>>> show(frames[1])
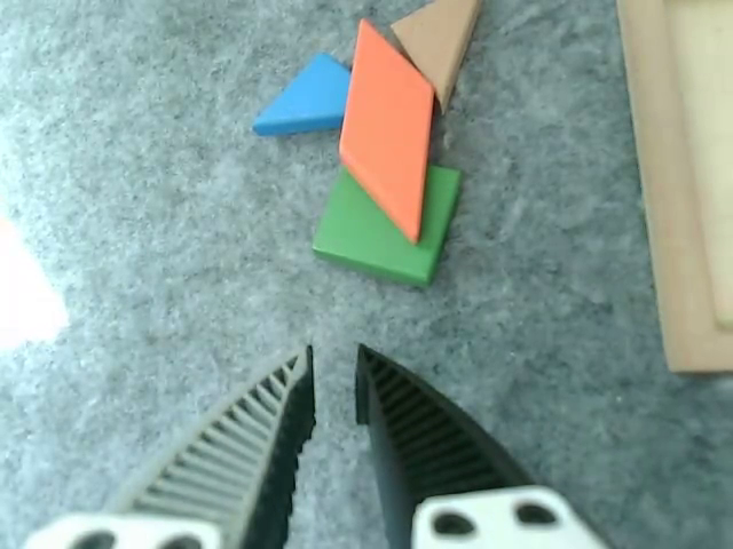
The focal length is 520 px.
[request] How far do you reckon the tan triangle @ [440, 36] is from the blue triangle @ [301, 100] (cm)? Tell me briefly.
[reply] Around 4.4 centimeters.
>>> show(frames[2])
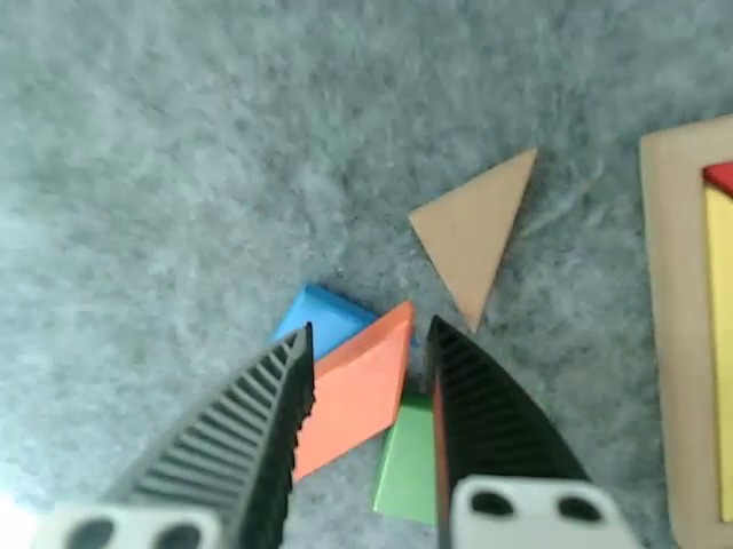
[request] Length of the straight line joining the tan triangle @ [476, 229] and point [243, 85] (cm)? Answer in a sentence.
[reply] I'd say 6.5 centimeters.
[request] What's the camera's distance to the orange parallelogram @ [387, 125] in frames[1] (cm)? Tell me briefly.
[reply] About 14.7 centimeters from the camera.
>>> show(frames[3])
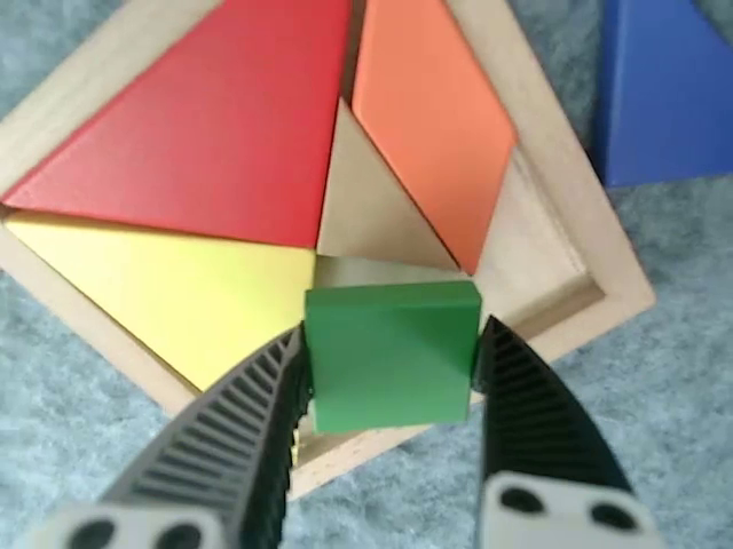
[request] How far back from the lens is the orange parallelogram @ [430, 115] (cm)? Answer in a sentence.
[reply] It's 10.4 centimeters away.
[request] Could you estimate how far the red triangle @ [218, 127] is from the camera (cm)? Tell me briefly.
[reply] Looks like 10.3 centimeters.
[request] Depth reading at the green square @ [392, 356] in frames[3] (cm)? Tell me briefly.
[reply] Around 11.1 centimeters.
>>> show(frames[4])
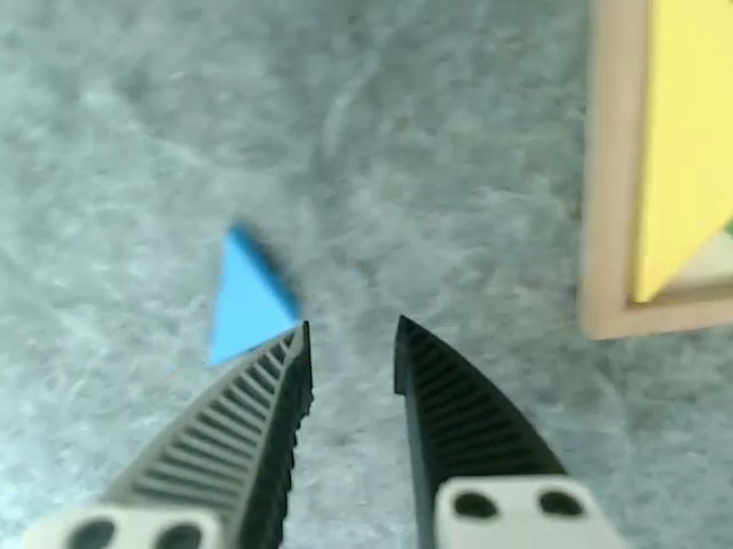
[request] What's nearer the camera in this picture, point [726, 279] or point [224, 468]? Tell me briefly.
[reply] Point [224, 468].
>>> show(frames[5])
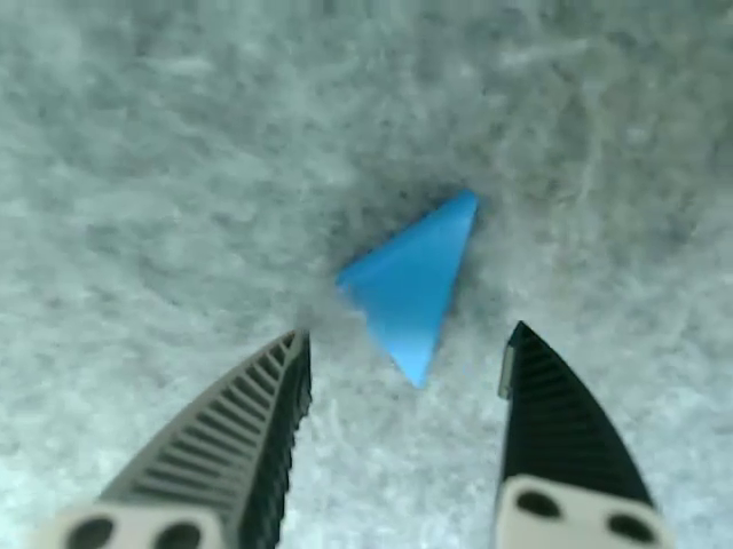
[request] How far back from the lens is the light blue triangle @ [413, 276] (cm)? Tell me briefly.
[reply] Maybe 11.6 centimeters.
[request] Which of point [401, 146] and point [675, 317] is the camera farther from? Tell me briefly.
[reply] Point [675, 317].
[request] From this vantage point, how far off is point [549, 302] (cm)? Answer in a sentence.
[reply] It's about 12.9 centimeters away.
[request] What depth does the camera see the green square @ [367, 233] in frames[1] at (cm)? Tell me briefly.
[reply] Somewhere near 14.3 centimeters.
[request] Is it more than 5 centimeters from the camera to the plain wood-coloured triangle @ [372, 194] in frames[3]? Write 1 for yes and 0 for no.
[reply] 1
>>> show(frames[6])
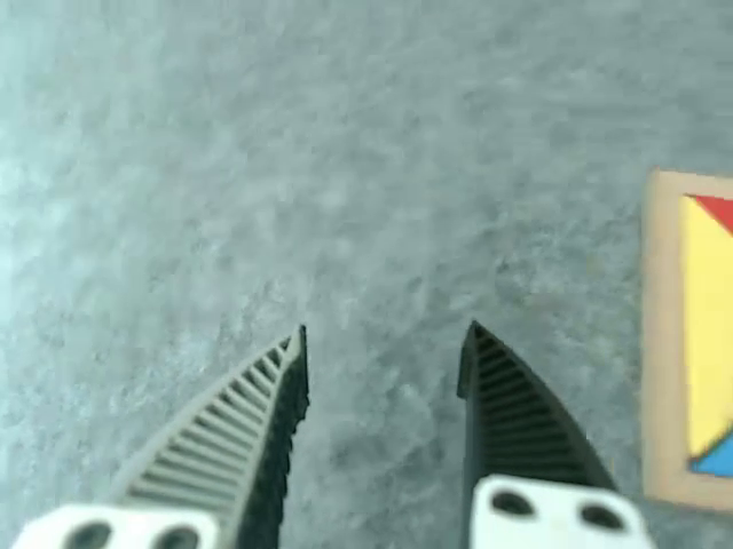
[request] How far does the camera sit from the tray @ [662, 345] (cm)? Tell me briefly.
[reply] Approximately 17.3 centimeters.
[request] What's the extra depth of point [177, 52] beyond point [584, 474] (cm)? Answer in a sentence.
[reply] My estimate is 15.2 centimeters.
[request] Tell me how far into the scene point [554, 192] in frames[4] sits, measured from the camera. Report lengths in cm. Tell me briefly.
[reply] Depth: 14.4 centimeters.
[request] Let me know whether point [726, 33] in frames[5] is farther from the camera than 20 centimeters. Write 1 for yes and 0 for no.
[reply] 0
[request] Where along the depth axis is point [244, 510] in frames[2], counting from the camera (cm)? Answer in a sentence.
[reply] The depth is 7.5 centimeters.
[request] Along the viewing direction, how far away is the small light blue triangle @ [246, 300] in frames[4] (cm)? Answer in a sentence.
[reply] That's 15.6 centimeters.
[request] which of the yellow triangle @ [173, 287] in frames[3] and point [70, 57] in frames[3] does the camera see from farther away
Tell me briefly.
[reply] Probably the yellow triangle @ [173, 287] in frames[3].
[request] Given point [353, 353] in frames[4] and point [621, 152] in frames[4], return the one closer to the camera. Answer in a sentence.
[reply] I'd say point [621, 152] in frames[4].
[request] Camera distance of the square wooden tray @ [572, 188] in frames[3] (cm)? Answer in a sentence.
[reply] The camera is 11.2 centimeters from the square wooden tray @ [572, 188] in frames[3].
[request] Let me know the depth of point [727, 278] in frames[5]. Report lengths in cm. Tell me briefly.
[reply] Roughly 12.9 centimeters.
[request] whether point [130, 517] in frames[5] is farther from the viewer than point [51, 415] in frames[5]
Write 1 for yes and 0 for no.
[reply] 0
